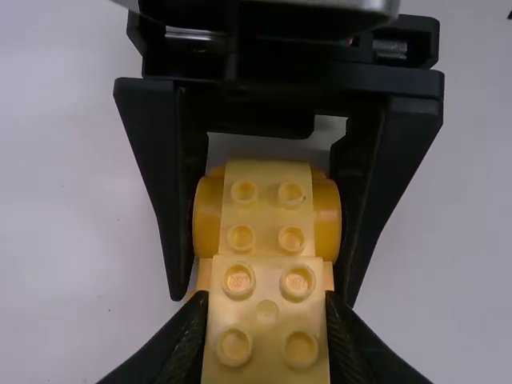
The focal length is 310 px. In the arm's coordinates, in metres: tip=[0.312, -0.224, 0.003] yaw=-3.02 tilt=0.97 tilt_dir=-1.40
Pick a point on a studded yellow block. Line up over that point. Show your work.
Studded yellow block: at (266, 328)
Where the gripper would land: (264, 308)
Error right in the image ≈ 0.000 m
Error up in the image ≈ -0.007 m
Image right, in the arm's axes = (cos(yaw), sin(yaw)) = (cos(-3.02), sin(-3.02)) = (-0.993, -0.121)
Image up, in the arm's axes = (-sin(yaw), cos(yaw)) = (0.121, -0.993)
Move = error right · image right + error up · image up = 0.000 · (-0.993, -0.121) + (-0.007) · (0.121, -0.993) = (-0.001, 0.007) m
Target = tip + move = (0.312, -0.224) + (-0.001, 0.007) = (0.311, -0.217) m
Distance to move = √((-0.001)² + 0.007²) = 0.007 m
Lined up before moving (within 0.02 m)? 0.007 < 0.02, so yes
